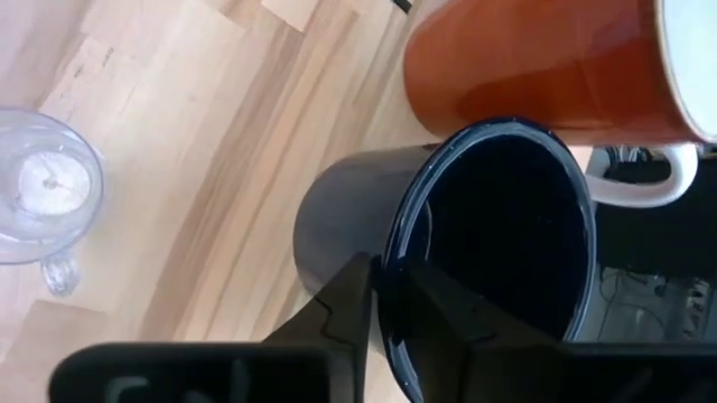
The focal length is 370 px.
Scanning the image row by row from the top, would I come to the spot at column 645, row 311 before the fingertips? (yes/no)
no

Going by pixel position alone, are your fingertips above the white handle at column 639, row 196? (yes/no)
no

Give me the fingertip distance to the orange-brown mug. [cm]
9 cm

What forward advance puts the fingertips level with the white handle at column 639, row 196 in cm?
7 cm

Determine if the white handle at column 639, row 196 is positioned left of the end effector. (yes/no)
no

